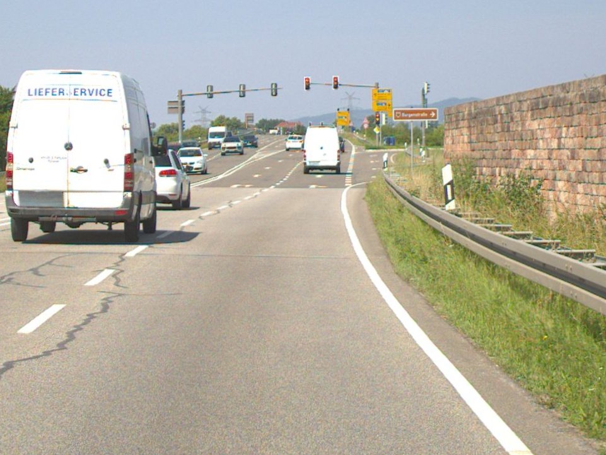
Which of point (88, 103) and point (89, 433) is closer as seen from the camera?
point (89, 433)

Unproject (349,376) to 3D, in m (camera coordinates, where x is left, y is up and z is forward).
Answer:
(-0.31, -0.99, 14.45)

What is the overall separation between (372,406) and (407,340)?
176 inches

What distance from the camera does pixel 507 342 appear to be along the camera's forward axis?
1668 cm

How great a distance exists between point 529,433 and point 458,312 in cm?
837

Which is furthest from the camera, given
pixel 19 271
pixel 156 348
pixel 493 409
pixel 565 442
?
pixel 19 271

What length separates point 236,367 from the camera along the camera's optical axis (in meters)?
14.9

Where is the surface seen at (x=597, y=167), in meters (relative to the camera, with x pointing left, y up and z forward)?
(-4.03, 0.82, 29.72)

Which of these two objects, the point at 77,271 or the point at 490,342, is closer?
the point at 490,342

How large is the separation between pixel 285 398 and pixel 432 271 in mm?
12628

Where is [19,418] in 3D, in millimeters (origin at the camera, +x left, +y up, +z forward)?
(1590, -1065, 12120)

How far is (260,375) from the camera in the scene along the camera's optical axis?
1451 cm

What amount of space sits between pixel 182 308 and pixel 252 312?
2.51 ft

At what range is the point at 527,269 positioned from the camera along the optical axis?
18954 millimetres

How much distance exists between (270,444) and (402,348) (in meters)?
5.52

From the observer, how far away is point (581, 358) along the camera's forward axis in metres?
13.6

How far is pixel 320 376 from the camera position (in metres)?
14.6

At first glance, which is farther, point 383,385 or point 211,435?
point 383,385

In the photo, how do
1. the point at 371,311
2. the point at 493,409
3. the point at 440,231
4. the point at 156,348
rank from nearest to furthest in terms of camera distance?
the point at 493,409, the point at 156,348, the point at 371,311, the point at 440,231

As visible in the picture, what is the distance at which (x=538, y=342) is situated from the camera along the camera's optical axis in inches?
647

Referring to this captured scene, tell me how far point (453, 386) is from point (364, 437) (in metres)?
2.58

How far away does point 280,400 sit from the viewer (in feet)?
42.9

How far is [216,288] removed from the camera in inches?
912
